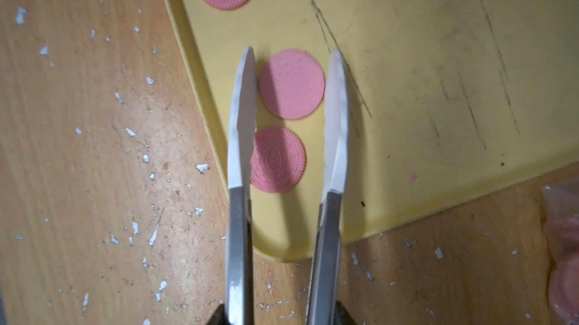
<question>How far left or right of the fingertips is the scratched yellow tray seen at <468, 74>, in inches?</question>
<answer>Maybe 5.3 inches right.</answer>
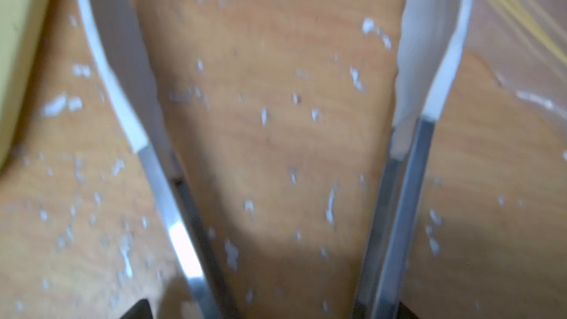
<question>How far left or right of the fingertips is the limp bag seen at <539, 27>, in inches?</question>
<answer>Maybe 4.7 inches right.</answer>
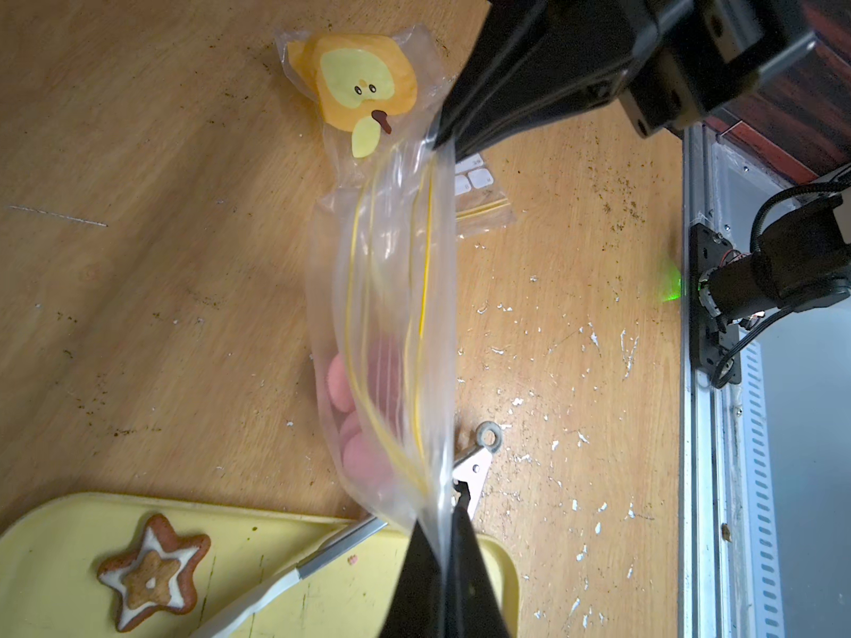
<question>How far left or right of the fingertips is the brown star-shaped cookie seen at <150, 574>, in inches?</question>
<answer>Maybe 6.3 inches left.</answer>
